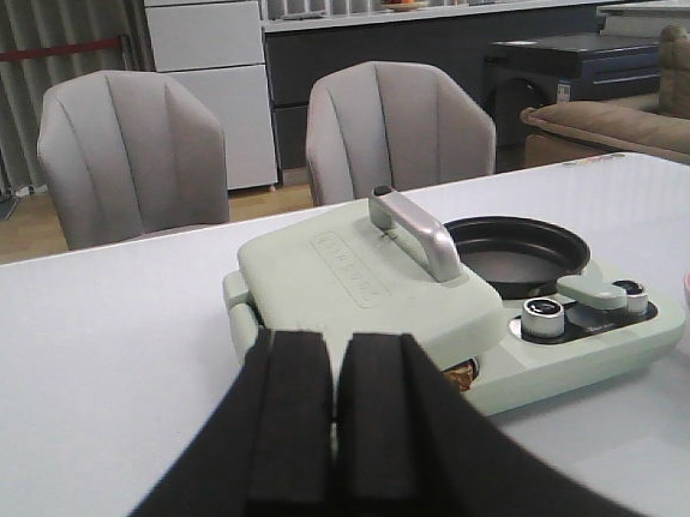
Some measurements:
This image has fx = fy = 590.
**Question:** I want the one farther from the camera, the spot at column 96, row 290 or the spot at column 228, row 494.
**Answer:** the spot at column 96, row 290

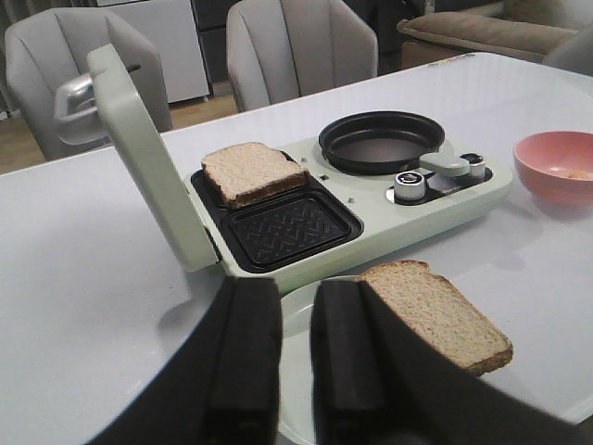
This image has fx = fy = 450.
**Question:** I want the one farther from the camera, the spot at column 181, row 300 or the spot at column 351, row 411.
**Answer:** the spot at column 181, row 300

